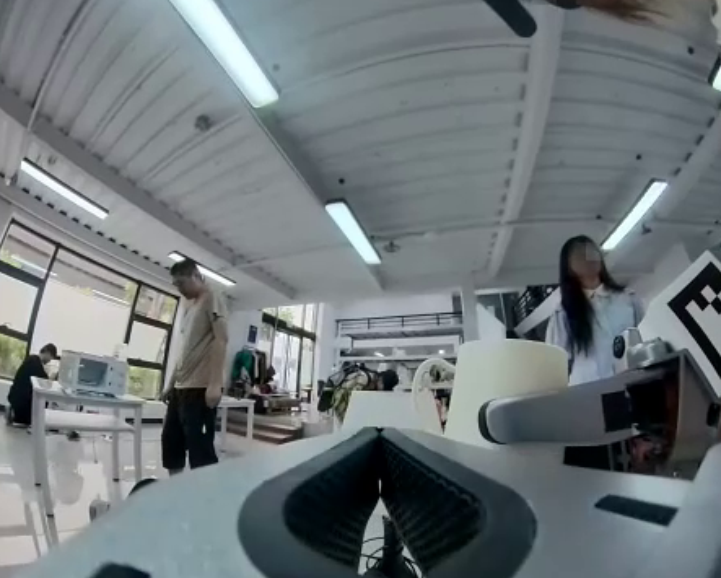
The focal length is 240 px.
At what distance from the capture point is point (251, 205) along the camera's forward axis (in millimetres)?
2737

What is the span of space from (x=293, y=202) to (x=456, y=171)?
5.768 ft

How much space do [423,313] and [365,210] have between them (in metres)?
2.681

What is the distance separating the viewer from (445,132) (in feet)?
5.908

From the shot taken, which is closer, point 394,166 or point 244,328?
point 394,166

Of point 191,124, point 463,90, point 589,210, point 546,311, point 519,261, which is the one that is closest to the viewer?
point 463,90

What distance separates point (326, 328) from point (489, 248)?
3.554 m

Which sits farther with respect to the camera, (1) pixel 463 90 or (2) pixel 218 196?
(2) pixel 218 196

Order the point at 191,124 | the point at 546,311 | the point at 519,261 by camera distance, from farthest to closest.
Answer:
the point at 546,311
the point at 519,261
the point at 191,124

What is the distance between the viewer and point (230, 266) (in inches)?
145.35

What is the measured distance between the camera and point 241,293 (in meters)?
5.113

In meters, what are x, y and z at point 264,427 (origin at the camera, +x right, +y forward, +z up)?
(-1.713, 3.785, -2.394)

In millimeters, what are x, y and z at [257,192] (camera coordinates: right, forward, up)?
(-1123, 2539, 1060)

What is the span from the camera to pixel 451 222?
2.905 meters

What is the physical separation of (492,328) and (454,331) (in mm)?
2812

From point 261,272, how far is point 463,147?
370.5 centimetres

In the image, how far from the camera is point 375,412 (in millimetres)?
332

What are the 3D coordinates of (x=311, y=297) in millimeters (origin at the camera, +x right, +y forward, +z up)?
(-992, 4947, -159)

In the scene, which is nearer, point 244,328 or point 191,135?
point 191,135

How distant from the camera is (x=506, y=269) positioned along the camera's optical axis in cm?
386.9

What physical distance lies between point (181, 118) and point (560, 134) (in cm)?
319.9

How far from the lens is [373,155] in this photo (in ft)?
6.828

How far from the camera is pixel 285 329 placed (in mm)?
5413
